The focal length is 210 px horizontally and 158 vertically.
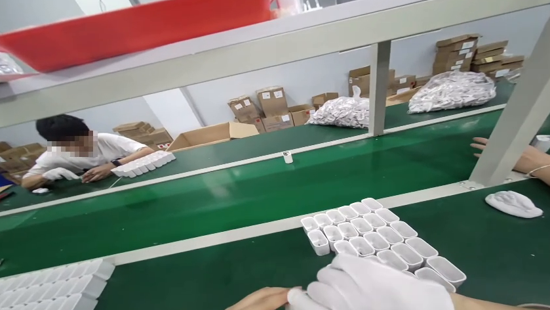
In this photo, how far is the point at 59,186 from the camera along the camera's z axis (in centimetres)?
118.8

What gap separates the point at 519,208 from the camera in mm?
371

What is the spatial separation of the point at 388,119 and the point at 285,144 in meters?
0.482

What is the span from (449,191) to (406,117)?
0.640 meters

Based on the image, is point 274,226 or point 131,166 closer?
point 274,226

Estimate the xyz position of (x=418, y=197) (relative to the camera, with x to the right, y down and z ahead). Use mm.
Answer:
(316, 126, 454)

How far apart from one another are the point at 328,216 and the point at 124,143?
130.7 centimetres

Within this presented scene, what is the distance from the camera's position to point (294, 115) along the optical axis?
136.39 inches

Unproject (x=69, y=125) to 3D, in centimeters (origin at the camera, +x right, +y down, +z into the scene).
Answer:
(-96.0, -17.6, 98.4)

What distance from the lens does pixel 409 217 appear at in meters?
0.401

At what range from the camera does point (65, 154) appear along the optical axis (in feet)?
3.567

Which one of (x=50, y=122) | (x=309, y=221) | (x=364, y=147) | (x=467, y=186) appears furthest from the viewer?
(x=50, y=122)

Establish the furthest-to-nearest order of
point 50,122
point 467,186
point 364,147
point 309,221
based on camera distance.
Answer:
point 50,122, point 364,147, point 467,186, point 309,221

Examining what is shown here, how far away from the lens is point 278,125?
3.240 meters

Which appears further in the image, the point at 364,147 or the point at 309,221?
the point at 364,147

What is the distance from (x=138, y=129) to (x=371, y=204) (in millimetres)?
4588

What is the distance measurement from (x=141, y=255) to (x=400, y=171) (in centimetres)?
74.8

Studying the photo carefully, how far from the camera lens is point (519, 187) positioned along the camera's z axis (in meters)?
0.457

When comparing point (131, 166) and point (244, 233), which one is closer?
point (244, 233)

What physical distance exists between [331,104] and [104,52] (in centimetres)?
89.5

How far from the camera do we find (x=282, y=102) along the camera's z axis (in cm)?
332.0

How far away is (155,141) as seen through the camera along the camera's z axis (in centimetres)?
413.9

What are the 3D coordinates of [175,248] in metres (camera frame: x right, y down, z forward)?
(-0.226, 0.280, 0.438)
